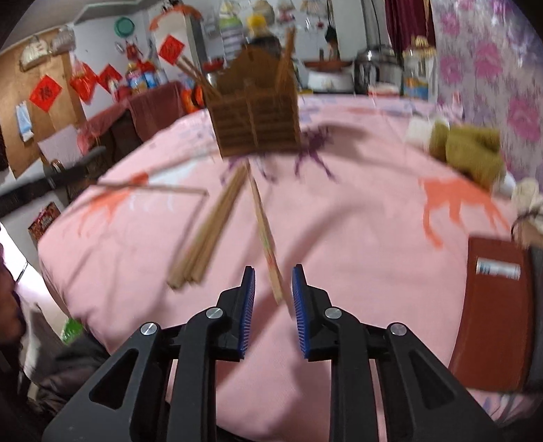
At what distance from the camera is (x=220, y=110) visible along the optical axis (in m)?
0.312

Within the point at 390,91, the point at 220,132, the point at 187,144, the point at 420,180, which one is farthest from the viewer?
the point at 390,91

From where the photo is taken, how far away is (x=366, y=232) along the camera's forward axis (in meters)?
0.191

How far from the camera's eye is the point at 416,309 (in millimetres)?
125

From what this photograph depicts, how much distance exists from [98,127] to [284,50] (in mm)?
2092

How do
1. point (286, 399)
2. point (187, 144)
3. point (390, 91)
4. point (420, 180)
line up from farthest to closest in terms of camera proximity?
point (390, 91) → point (187, 144) → point (420, 180) → point (286, 399)

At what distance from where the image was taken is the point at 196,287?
0.176 meters

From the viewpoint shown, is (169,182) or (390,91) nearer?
(169,182)

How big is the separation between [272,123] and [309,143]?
8.5 centimetres

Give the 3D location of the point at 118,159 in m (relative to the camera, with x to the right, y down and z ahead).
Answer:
(-1.759, -0.700, 1.943)

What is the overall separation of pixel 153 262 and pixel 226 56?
239.3 cm

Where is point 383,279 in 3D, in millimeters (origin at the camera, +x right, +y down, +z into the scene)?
(90, 48, 152)

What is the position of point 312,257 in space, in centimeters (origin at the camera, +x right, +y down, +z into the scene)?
(3.6, 3.1, 18.2)

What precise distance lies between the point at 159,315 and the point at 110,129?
90.45 inches

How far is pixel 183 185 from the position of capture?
1.070 feet

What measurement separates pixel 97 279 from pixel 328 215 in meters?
0.284

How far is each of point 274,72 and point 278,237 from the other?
286 millimetres

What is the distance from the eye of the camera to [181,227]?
0.247 m

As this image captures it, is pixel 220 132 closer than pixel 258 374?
No

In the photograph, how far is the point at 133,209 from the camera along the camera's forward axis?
0.298 metres

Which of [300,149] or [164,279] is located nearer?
[164,279]

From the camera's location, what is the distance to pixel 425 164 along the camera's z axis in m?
0.252

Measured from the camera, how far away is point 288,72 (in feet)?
0.840
